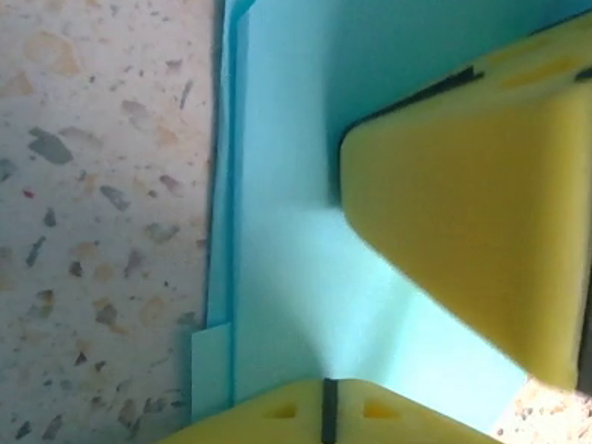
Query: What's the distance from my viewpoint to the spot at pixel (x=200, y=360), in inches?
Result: Estimated at 3.3 in.
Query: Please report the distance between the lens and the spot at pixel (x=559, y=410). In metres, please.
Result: I'd estimate 0.137 m.
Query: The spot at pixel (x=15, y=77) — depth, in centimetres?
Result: Approximately 6.5 cm.
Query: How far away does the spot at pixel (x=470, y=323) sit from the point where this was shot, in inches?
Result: It's 2.8 in away.
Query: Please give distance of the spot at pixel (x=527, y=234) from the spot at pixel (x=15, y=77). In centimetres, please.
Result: Somewhere around 5.8 cm.
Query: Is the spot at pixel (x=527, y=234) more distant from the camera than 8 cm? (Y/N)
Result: N
